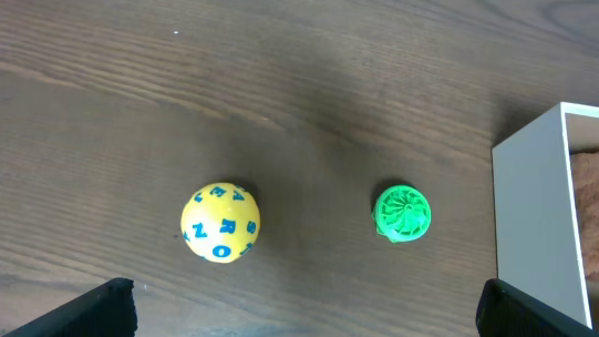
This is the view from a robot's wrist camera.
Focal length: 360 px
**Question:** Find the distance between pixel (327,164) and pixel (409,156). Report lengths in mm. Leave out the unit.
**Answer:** 88

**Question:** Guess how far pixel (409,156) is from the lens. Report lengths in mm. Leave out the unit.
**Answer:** 378

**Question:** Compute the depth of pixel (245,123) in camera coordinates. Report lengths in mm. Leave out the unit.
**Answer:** 378

